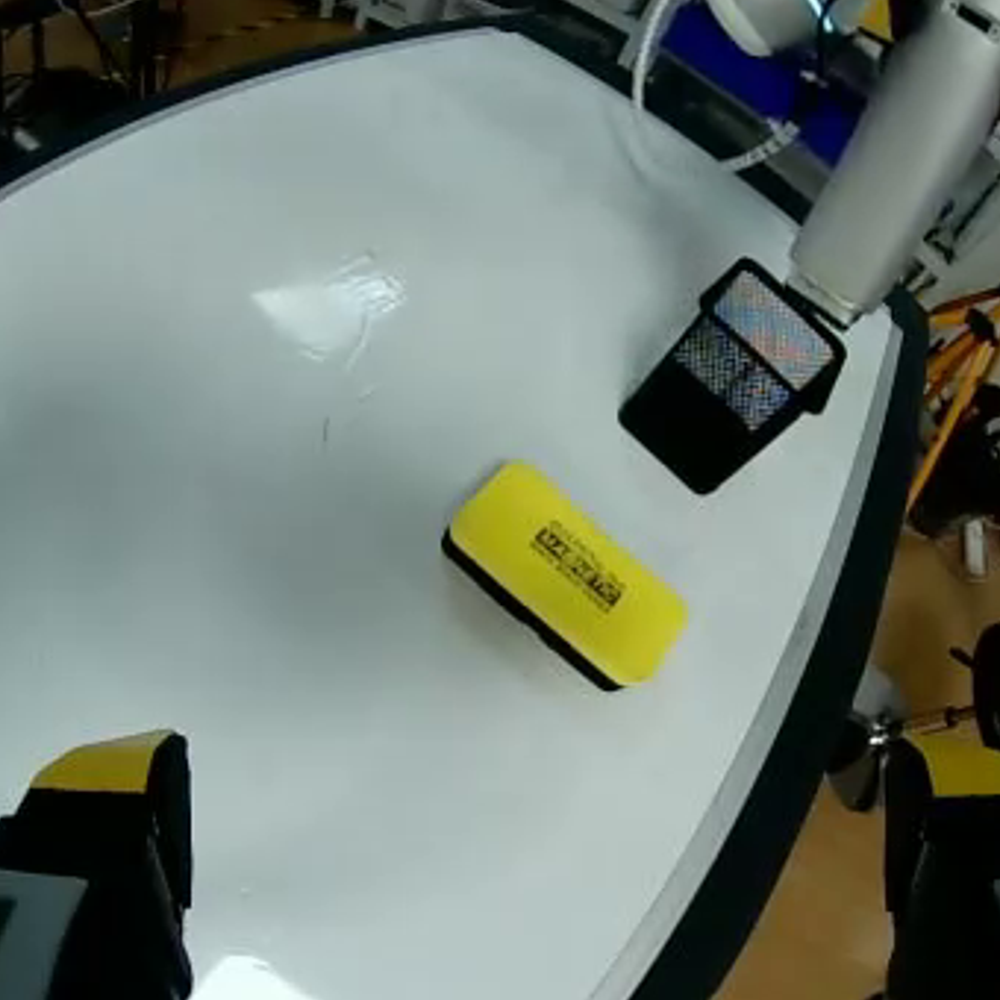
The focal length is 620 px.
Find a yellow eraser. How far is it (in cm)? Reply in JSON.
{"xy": [533, 551], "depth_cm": 26.6}
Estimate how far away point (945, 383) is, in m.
1.615
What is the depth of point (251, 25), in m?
1.794
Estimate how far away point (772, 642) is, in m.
0.321
